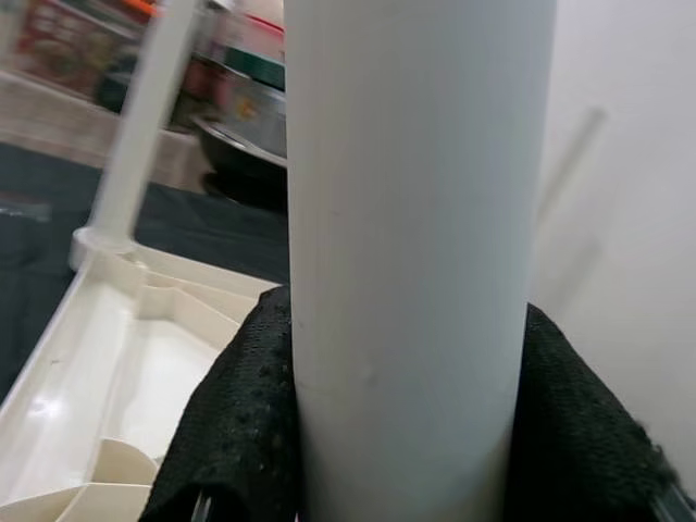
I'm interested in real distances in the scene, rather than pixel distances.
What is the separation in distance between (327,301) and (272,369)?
0.57 inches

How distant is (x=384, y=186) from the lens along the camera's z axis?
53mm

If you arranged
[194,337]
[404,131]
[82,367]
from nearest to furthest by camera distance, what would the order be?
1. [404,131]
2. [82,367]
3. [194,337]

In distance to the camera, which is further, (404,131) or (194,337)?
(194,337)

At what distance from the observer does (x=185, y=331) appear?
0.381 metres

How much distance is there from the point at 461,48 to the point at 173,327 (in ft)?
1.235

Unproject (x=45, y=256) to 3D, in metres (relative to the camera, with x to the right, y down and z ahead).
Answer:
(-0.288, -0.005, 0.417)

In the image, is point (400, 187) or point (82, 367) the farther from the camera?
point (82, 367)

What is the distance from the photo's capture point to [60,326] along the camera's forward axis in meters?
0.290

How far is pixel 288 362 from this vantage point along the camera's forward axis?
0.066 metres

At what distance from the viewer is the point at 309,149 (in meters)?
0.058

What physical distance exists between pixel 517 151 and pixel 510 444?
0.135 ft

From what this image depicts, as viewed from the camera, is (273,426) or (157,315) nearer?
(273,426)

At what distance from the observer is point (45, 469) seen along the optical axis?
0.715 ft

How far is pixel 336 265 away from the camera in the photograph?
56 millimetres

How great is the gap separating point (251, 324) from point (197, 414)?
0.061 feet

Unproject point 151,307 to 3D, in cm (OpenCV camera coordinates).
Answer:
(-17.1, 3.9, 38.1)

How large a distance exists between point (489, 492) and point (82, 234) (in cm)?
44.0

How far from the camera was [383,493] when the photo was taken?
58 mm

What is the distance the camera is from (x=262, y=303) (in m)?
0.081

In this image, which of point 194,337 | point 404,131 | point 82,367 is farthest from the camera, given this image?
point 194,337

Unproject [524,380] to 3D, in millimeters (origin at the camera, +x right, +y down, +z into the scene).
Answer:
(25, 17, 65)

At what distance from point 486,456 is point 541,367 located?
15 mm
